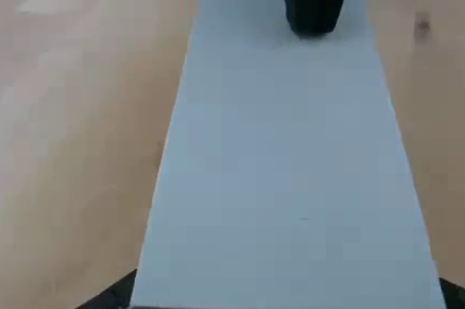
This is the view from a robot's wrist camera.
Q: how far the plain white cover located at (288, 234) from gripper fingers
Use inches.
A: 1.6 in
